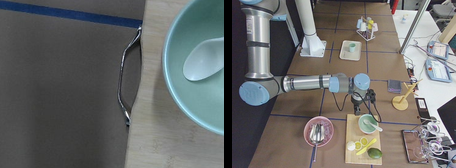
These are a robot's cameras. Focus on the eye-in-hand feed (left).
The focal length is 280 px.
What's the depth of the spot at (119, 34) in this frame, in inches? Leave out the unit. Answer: 13.0
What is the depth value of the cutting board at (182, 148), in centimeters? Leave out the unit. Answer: 31.8
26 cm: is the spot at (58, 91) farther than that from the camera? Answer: Yep
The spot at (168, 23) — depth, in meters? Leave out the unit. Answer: 0.309
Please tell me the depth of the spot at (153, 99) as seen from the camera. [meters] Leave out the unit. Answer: 0.317
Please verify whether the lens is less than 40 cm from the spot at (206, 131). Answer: Yep
